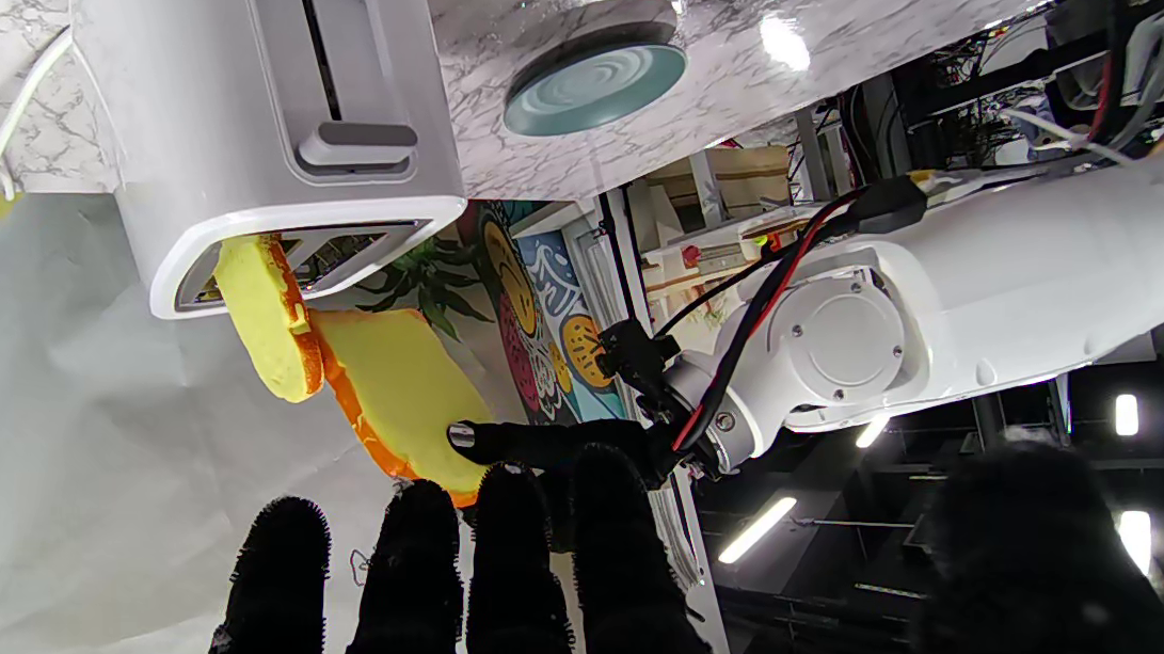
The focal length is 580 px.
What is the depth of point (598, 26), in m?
0.485
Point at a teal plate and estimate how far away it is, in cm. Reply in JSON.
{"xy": [599, 89], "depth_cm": 59.2}
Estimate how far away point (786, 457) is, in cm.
507.4
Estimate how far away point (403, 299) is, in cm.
112.7
